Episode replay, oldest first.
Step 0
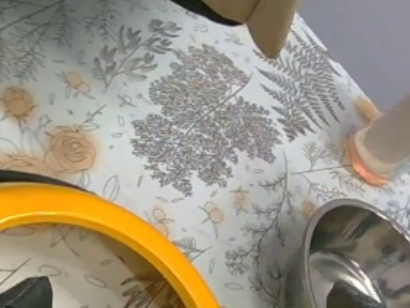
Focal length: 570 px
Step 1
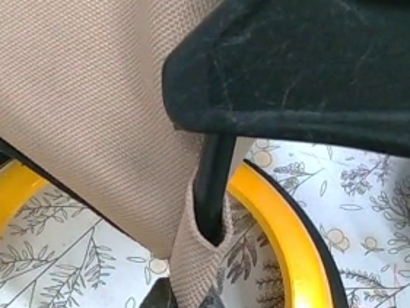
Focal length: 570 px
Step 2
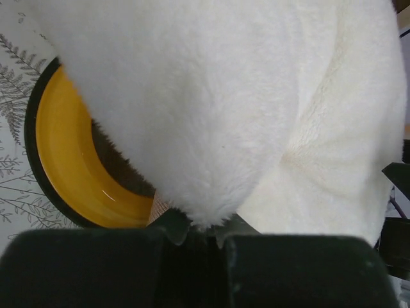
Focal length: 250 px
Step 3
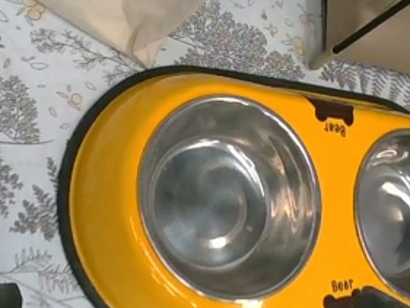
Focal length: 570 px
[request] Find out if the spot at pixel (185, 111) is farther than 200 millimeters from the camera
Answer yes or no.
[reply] yes
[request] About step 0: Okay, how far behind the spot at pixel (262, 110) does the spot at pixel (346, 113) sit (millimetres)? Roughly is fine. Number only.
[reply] 78
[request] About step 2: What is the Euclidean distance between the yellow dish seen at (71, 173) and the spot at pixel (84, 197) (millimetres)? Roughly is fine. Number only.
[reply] 23
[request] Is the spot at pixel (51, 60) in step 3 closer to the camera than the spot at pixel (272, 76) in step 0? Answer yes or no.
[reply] yes
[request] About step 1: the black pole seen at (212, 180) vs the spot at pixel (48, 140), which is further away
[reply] spot at pixel (48, 140)
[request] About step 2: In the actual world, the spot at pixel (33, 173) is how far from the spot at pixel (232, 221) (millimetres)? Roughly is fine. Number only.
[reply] 195
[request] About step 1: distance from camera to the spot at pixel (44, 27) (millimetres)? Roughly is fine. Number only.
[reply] 127
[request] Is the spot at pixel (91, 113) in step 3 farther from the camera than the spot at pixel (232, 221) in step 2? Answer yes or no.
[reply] yes
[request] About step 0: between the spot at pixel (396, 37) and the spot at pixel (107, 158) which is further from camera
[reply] spot at pixel (396, 37)
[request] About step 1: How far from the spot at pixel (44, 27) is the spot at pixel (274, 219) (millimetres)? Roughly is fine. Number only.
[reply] 159
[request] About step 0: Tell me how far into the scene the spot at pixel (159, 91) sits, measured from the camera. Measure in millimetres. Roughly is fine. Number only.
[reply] 392
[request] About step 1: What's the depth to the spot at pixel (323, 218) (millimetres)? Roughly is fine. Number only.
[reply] 315
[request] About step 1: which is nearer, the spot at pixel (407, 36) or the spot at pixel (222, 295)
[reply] spot at pixel (407, 36)
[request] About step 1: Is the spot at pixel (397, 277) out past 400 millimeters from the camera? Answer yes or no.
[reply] no
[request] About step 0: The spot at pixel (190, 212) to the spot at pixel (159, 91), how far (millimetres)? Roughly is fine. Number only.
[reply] 92
